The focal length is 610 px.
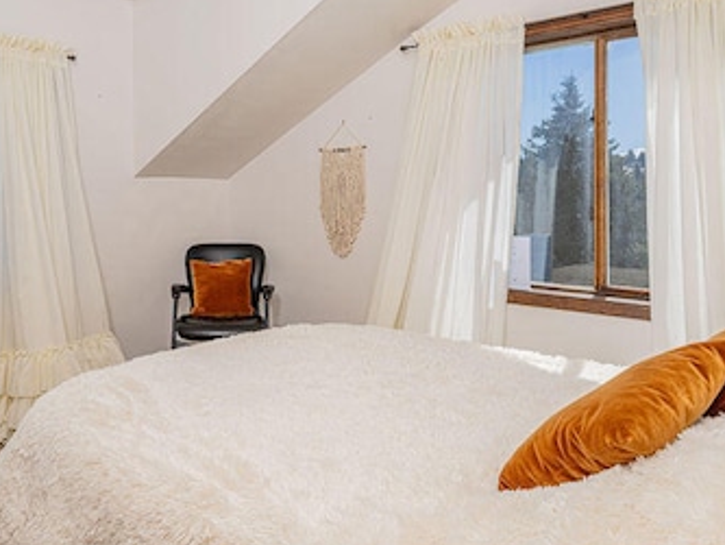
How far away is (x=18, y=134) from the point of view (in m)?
2.98

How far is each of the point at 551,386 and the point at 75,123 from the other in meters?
2.85

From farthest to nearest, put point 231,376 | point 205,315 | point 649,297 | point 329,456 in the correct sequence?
point 205,315 → point 649,297 → point 231,376 → point 329,456

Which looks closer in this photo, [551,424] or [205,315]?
[551,424]

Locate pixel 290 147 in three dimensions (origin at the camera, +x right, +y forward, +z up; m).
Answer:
(-0.49, 3.99, 0.84)

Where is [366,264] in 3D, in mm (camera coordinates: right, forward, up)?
(-1, 3779, 59)

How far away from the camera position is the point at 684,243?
2.83 m

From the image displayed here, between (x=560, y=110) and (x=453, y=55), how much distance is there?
59cm

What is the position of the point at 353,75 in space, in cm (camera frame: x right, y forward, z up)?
(-6, 364, 119)

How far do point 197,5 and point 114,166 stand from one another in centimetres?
114

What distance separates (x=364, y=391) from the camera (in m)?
1.93

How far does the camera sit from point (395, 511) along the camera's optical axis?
1238mm

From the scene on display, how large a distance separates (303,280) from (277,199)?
0.57m

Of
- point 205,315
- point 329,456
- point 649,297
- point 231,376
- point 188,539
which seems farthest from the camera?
point 205,315

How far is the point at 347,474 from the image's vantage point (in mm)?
1379

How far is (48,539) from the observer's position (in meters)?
1.43

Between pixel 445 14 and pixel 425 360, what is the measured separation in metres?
2.06

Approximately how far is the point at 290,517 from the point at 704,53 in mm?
2539

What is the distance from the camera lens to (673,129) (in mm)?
2836

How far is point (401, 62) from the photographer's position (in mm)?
3504

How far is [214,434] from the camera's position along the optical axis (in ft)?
4.94

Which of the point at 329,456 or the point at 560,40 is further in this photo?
the point at 560,40
